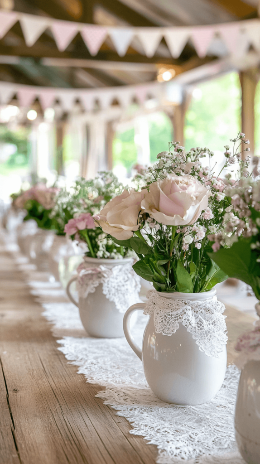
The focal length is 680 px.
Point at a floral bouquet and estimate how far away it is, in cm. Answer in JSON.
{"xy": [175, 218], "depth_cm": 93.3}
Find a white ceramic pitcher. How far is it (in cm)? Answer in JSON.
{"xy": [178, 360], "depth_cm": 100.8}
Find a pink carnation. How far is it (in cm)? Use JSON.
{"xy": [79, 224], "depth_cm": 133.5}
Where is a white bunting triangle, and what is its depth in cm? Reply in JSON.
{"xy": [33, 27], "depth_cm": 360.3}
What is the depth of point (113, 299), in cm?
130.5
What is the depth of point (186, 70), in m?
5.32
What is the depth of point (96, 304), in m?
1.31
